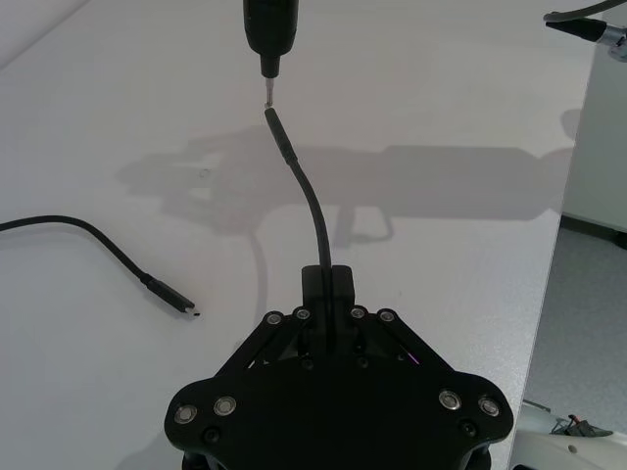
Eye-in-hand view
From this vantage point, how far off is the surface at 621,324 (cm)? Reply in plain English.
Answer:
The surface at 621,324 has a depth from the camera of 121.0 cm.
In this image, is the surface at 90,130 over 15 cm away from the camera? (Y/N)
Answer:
Y
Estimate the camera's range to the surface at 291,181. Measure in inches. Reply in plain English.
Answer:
The surface at 291,181 appears at a camera distance of 11.5 in.
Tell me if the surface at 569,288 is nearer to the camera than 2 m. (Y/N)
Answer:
Y
